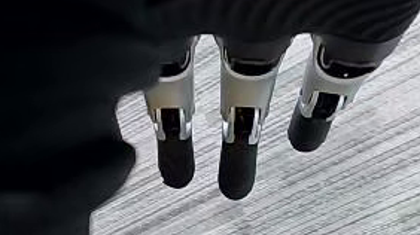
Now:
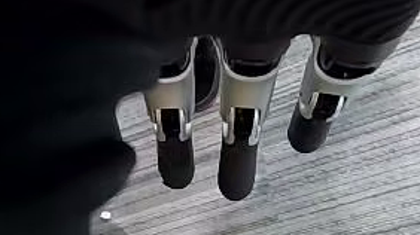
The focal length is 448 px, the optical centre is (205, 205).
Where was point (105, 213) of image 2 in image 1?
out of view
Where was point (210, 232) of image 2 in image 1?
out of view
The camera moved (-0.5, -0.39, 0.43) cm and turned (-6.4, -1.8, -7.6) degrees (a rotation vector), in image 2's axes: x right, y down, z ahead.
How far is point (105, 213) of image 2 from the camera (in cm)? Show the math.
In image 1: out of view, so can't triangulate
Depth by eye ≈ 67.1 cm
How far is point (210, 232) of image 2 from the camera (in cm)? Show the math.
In image 1: out of view, so can't triangulate
Depth by eye ≈ 60.5 cm
